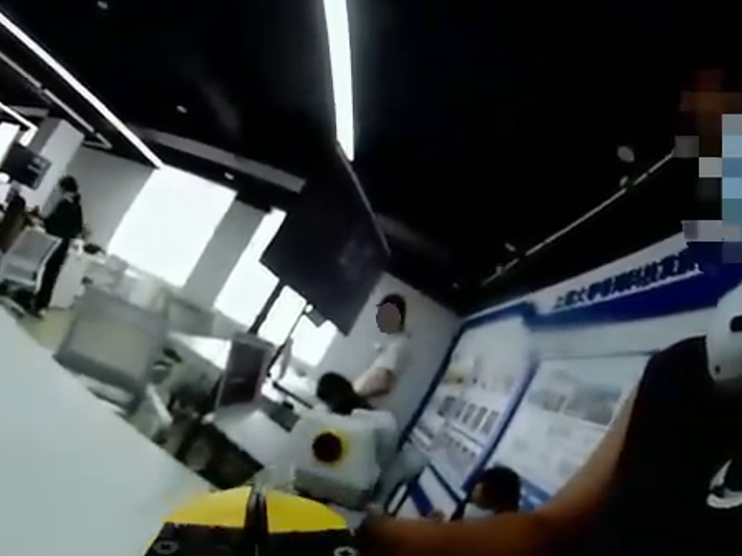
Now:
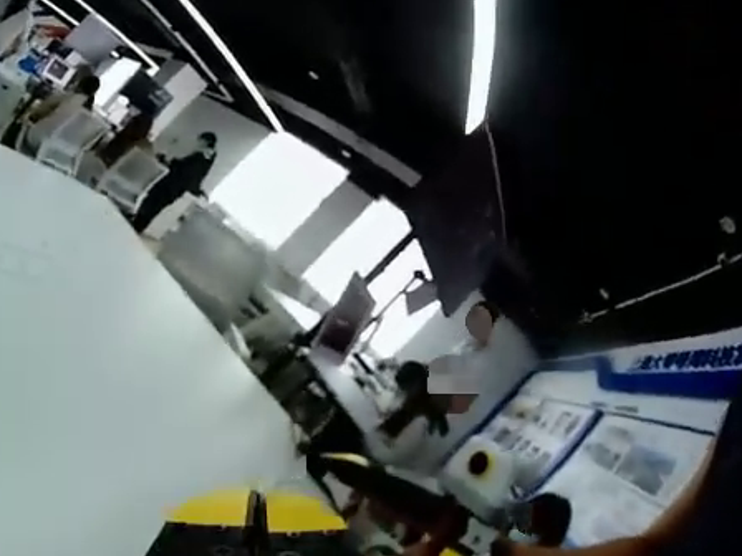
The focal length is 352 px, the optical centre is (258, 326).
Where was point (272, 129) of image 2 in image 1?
[154, 167]
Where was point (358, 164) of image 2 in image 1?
[243, 183]
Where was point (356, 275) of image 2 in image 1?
[239, 335]
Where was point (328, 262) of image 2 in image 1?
[236, 284]
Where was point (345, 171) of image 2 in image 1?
[232, 192]
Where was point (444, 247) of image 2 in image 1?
[321, 279]
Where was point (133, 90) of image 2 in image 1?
[12, 164]
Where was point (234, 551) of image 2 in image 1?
on the gripper
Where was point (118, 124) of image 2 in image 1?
[3, 202]
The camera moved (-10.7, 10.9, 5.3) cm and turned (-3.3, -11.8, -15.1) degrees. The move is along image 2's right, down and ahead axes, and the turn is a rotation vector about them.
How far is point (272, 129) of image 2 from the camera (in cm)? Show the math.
Match in image 1: (154, 167)
Lens distortion: too large to triangulate
Depth ≈ 519.2 cm
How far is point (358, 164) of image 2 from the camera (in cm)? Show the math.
Match in image 1: (243, 183)
Lens distortion: too large to triangulate
Depth ≈ 456.7 cm
